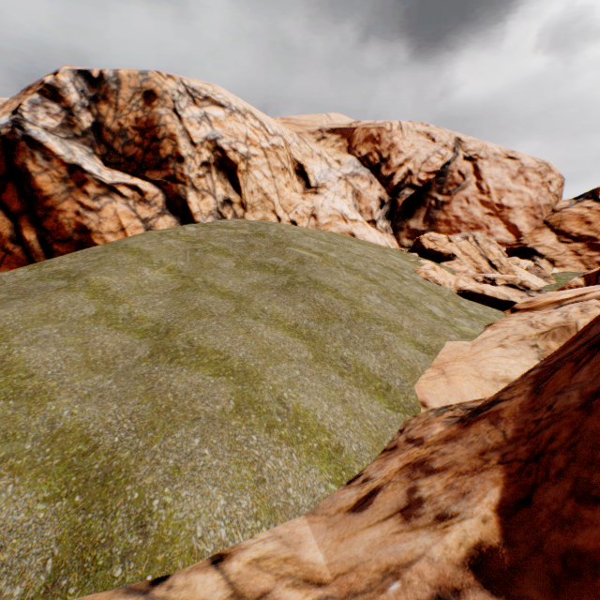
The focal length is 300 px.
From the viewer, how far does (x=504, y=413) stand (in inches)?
157

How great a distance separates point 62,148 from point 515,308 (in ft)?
91.1

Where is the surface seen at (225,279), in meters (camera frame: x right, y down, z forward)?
(-3.11, -0.84, 12.51)

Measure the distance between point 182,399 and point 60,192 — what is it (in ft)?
62.4

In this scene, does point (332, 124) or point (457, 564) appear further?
point (332, 124)

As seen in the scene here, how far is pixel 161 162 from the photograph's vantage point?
1998 centimetres

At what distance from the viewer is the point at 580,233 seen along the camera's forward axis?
32.2m

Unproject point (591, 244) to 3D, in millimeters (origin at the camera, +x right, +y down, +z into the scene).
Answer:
(30065, -5761, 30984)

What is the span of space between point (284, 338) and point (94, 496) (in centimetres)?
554

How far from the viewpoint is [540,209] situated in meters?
36.1

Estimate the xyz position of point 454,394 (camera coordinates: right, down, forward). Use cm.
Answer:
(413, 252, 803)

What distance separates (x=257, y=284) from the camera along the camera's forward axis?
12.3m

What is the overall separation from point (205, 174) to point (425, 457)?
21811 millimetres

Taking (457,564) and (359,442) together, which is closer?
(457,564)

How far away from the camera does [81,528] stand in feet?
12.8

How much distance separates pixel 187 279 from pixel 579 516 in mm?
12439

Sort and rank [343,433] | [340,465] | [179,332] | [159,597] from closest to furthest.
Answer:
[159,597] < [340,465] < [343,433] < [179,332]

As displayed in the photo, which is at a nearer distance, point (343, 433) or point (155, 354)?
point (343, 433)

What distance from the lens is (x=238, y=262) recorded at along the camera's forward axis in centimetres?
1448

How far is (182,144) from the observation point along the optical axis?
2045 cm

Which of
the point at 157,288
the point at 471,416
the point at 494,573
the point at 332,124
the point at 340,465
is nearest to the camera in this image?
the point at 494,573

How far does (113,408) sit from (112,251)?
36.9 ft

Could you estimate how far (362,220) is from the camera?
30.6 meters
